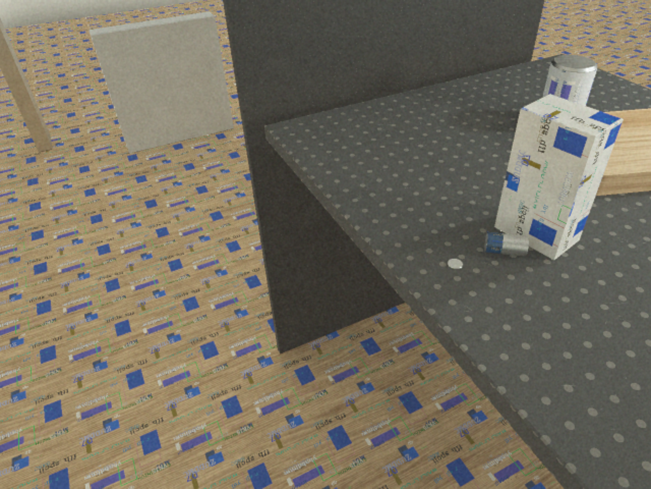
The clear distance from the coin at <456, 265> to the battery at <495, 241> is 4 centimetres.
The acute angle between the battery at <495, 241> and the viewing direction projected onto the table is 76°.
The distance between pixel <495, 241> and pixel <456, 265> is 6 centimetres.
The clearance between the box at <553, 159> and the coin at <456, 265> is 9 centimetres.
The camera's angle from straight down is 50°.
